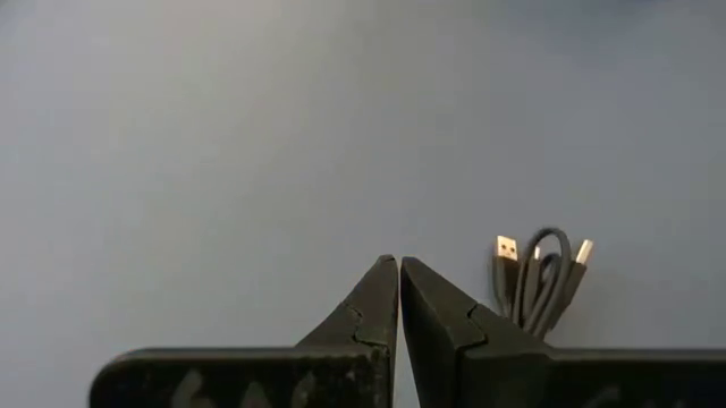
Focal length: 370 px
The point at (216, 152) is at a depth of 0.22 m.
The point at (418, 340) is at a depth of 0.08 m.
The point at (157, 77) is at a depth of 0.25 m.
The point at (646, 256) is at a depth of 0.18 m.
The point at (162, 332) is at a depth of 0.17 m.
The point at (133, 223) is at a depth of 0.20 m.
